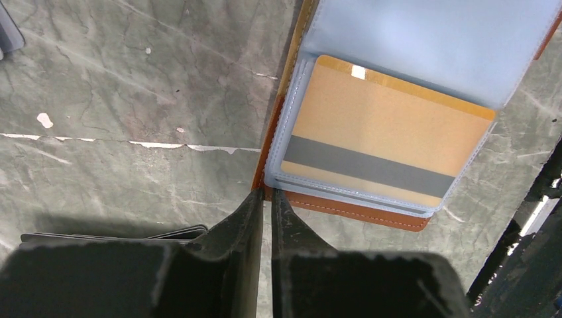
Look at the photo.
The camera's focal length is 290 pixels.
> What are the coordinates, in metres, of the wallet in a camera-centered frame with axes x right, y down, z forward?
(0.049, -0.032, 0.118)
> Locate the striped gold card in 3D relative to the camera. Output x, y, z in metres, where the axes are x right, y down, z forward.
(0.048, -0.011, 0.129)
